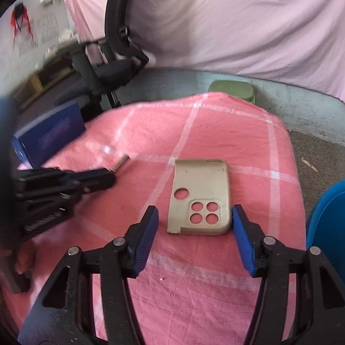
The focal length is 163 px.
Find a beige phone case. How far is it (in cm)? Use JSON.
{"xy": [200, 196], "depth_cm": 12.8}
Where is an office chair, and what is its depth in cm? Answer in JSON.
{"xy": [108, 69], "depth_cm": 60.1}
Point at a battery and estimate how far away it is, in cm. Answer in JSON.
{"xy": [120, 166], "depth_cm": 17.1}
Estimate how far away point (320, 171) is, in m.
0.715
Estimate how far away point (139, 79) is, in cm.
102.2
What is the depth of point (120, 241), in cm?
7.4
